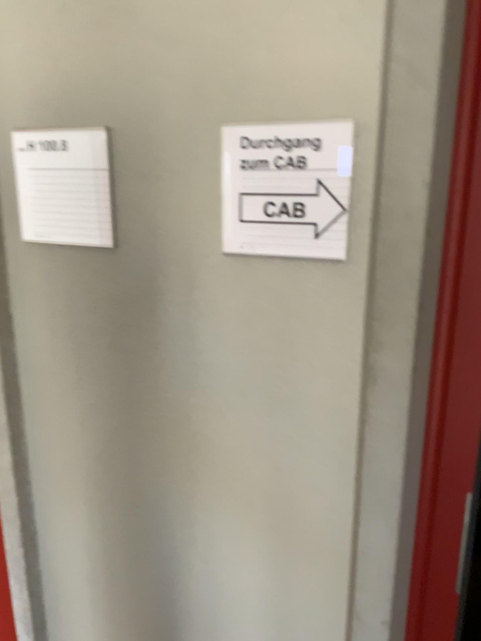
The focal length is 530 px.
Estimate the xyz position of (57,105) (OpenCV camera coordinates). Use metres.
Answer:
(-0.34, -0.38, 0.97)

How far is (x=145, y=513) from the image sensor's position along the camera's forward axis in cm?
112

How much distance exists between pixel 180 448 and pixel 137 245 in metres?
0.41

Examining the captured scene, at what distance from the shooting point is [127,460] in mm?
1106

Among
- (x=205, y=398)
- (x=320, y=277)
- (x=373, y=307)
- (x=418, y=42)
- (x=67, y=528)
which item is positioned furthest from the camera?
(x=67, y=528)

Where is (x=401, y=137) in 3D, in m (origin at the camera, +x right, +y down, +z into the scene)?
(0.23, -0.25, 0.74)

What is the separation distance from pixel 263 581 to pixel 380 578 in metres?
0.25

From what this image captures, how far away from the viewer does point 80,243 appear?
3.31 feet

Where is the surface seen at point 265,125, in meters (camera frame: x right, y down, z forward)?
(0.04, -0.30, 0.84)

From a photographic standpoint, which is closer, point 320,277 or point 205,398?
point 320,277

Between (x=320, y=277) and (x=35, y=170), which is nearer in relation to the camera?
(x=320, y=277)

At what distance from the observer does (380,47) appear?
0.75 meters

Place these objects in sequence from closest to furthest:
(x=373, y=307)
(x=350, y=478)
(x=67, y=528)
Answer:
(x=373, y=307) < (x=350, y=478) < (x=67, y=528)

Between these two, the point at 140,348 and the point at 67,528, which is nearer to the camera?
the point at 140,348

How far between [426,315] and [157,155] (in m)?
0.52

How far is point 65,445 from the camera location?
1160 mm

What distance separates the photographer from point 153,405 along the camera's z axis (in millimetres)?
1048

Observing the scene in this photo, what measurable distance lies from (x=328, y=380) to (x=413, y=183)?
35 cm

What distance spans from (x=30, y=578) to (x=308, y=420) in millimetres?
846

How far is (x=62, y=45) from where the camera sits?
0.94 metres

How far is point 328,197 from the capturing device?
0.83 m

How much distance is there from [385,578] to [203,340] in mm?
523

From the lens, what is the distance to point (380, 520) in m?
0.89
